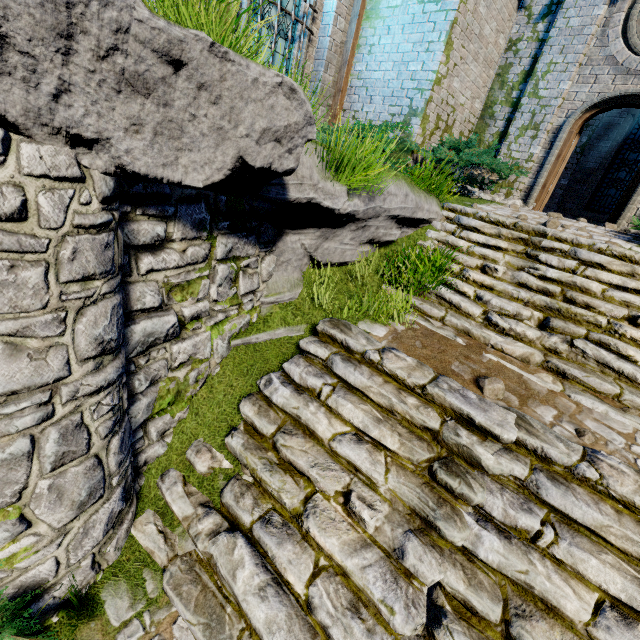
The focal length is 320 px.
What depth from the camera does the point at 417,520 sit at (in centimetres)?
295

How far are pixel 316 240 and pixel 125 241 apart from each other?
9.38ft

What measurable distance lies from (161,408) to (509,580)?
358 cm

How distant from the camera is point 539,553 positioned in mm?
2754

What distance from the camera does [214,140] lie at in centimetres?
248

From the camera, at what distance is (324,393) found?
12.4 feet

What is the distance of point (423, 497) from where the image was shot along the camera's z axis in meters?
2.98

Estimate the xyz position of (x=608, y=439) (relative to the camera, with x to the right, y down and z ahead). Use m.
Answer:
(3.19, 1.32, 3.54)

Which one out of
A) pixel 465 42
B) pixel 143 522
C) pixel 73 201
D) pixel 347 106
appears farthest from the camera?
pixel 347 106

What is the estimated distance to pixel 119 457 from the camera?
9.10ft

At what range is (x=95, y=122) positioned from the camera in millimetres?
2064

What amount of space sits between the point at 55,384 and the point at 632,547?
4.65 meters

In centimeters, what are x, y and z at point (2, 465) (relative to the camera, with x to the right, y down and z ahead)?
(-204, 94, 206)

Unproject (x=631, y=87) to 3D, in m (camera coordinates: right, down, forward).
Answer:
(7.23, -5.40, 7.43)

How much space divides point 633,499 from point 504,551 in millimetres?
1273

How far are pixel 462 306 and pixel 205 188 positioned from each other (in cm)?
412

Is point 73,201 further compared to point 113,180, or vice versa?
point 113,180

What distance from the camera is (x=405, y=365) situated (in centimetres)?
391

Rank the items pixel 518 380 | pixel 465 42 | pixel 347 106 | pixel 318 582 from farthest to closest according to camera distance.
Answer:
pixel 347 106, pixel 465 42, pixel 518 380, pixel 318 582

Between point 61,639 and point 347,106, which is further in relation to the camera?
point 347,106

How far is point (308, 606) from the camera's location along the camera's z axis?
8.48ft

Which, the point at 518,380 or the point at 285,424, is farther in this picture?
the point at 518,380

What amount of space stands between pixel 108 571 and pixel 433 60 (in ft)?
34.9
